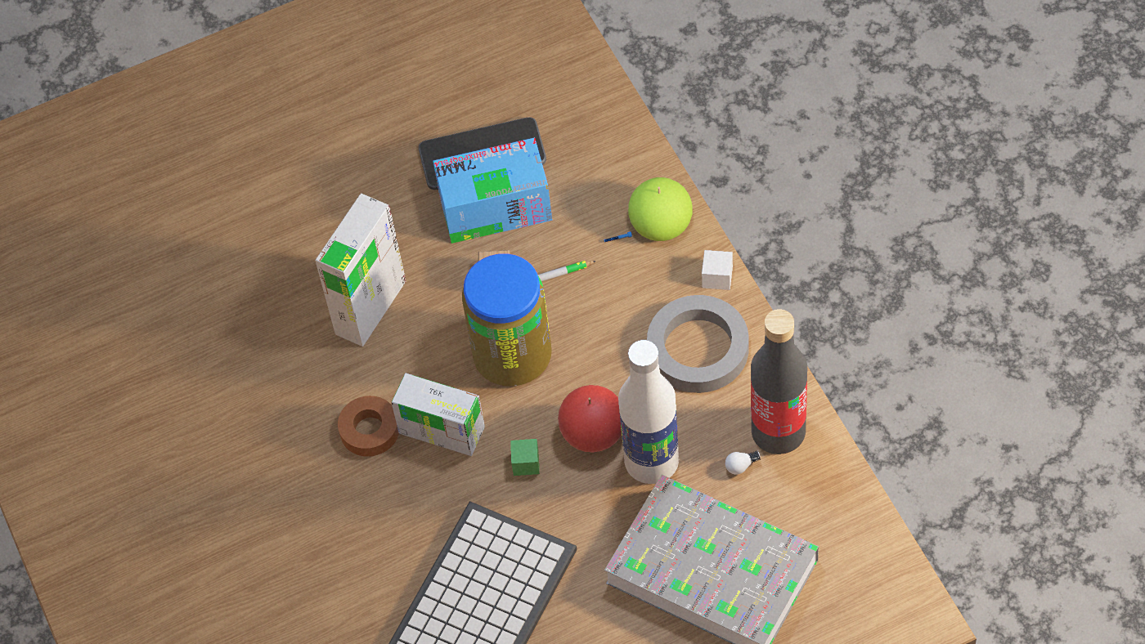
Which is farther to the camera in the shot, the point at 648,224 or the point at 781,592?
the point at 648,224

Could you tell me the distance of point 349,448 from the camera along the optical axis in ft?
9.59

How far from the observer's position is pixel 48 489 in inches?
115.36

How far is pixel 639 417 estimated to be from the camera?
9.073ft

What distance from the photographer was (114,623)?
2840mm

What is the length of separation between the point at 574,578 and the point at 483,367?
0.27 meters

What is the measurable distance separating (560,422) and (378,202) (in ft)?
1.03

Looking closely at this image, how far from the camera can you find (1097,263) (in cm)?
391.3

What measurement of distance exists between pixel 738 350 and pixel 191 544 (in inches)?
25.13

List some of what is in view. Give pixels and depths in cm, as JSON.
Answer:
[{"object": "cube", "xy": [717, 270], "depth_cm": 298.6}]

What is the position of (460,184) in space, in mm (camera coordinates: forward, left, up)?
(3017, 127, 157)

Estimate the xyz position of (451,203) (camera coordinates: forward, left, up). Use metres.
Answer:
(3.004, 0.137, 0.134)

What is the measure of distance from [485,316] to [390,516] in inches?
9.68

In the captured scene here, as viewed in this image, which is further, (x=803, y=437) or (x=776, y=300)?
(x=776, y=300)

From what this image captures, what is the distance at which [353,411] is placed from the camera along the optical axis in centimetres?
293.5

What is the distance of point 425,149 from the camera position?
3.13 m

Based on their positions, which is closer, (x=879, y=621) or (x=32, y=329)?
(x=879, y=621)

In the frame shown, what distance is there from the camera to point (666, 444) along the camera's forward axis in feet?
9.26
